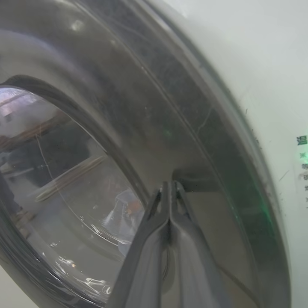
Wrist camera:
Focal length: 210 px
Q: distance between the surface at <304, 145> and the surface at <274, 71> (millimeters)?
33 mm

From this vantage point, how far off is the surface at <300, 76> (millimeters)?
76 mm

Estimate the camera's range to the surface at <263, 42>. Measure in millimeters.
78 mm

How far does the camera sit from the surface at <274, 71> (millimeters)?
80 mm

From the surface at <292, 206>, how far is the surface at <283, 136> (millimeters)?
33 mm

The surface at <292, 206>: more than 220 mm from the lens or not? (yes/no)
no

depth from camera for the surface at <304, 145>
Measure in millimeters.
84 mm

